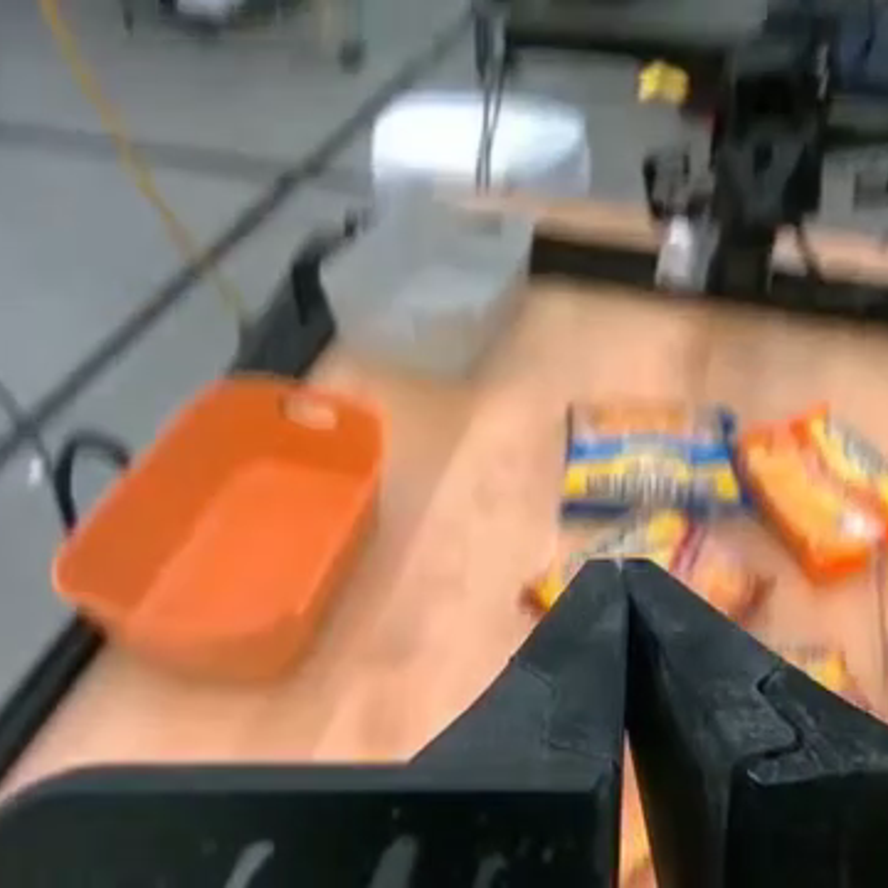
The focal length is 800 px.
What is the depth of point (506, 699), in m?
0.065
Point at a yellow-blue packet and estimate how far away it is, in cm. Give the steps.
Pixel: (645, 445)
Endpoints: (566, 458), (731, 458)
Size in pixels = 731 − 566 = 165 px
Real size ≈ 12.3 cm
Distance from the camera = focal length × real size / size in pixels = 800 × 12.3 / 165 = 59.6 cm
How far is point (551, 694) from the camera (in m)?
0.065
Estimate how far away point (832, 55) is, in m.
0.533
